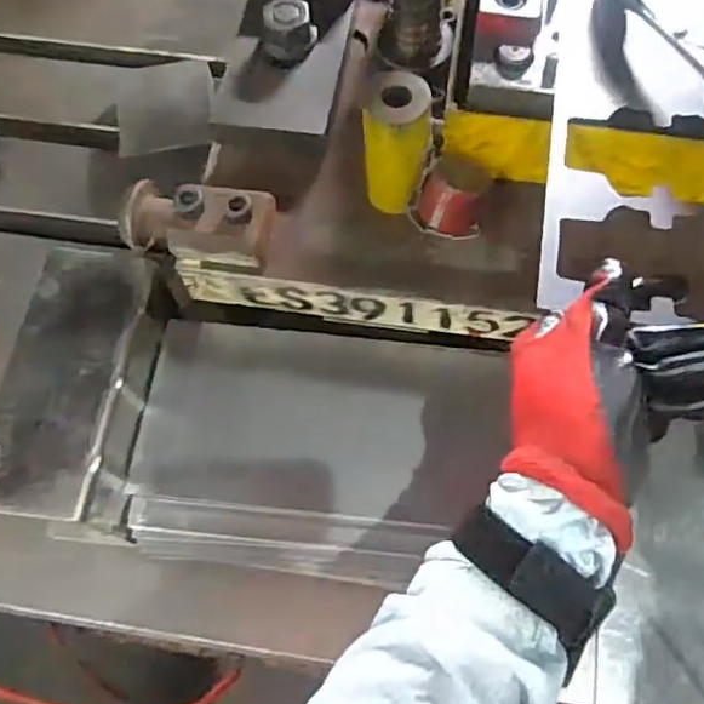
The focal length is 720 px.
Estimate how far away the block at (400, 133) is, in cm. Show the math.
Endpoints: (396, 70), (396, 215)
True size ≈ 9.0 cm
Apparent size = 215 - 70 = 145 px
Distance = focal length × true size / apparent size = 720 × 9.0 / 145 = 44.7 cm
